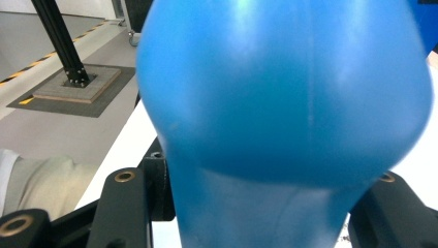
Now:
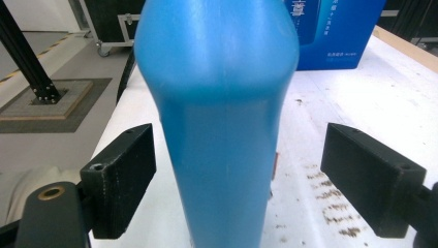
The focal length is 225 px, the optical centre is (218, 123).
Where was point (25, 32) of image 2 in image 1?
[65, 15]
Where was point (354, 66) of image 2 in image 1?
hidden
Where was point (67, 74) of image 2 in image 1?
[98, 60]
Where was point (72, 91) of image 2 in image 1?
[101, 77]
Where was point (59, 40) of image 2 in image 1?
[95, 26]
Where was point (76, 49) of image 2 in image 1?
[110, 36]
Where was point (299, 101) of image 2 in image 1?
hidden
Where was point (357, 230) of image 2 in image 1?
out of view
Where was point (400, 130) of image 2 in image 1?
out of view
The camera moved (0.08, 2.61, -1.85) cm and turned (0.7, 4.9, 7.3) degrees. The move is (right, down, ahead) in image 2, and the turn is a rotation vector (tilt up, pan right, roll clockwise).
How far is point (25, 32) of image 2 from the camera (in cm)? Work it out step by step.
Match in image 1: (65, 15)
Lens distortion: small
Corrected for the turn = (65, 15) rotated by (-0.7, -4.9, -7.3) degrees = (23, 34)
Shift in x = 23 - 25 = -2 px, too small to triangulate
Estimated depth ≈ 236.5 cm
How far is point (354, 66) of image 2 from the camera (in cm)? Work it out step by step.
Match in image 1: hidden, so can't triangulate
Estimated depth ≈ 37.3 cm
